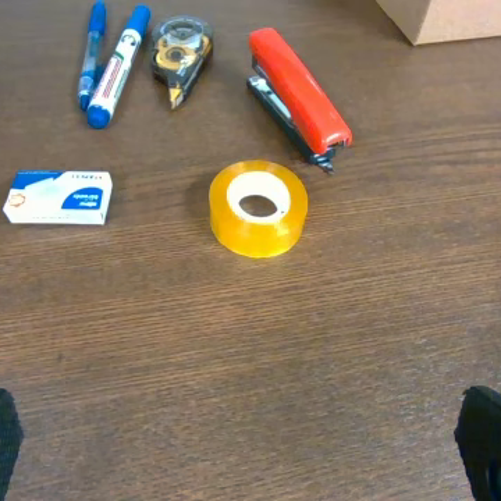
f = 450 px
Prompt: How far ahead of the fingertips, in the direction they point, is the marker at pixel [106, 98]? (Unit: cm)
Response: 23.6 cm

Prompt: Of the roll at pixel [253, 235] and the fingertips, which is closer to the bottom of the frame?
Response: the fingertips

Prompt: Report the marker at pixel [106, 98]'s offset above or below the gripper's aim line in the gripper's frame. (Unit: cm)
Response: 3.3 cm up

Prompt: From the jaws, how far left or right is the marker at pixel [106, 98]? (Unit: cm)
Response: 9.0 cm to the left

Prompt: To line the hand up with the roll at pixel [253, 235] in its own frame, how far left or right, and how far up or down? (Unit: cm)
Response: 0.5 cm to the right, 2.4 cm down

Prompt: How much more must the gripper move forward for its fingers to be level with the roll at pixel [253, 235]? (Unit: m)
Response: 0.144 m

